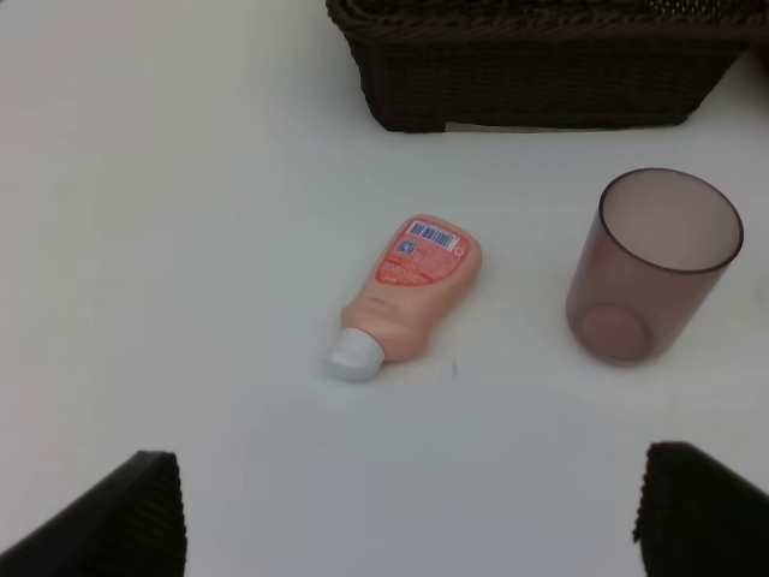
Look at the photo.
In gripper coordinates, the offset from the fingertips to the dark basket at x=541, y=61 is 9.6 cm to the right, 2.7 cm up and 38.9 cm forward.
The forward distance from the fingertips along the tool axis to the cup at x=649, y=266 is 22.0 cm.
Moving straight along its axis, the tool tip reaches the level of the tube at x=409, y=292 after 27.8 cm.
Horizontally, the cup at x=649, y=266 is offset from the gripper to the right.
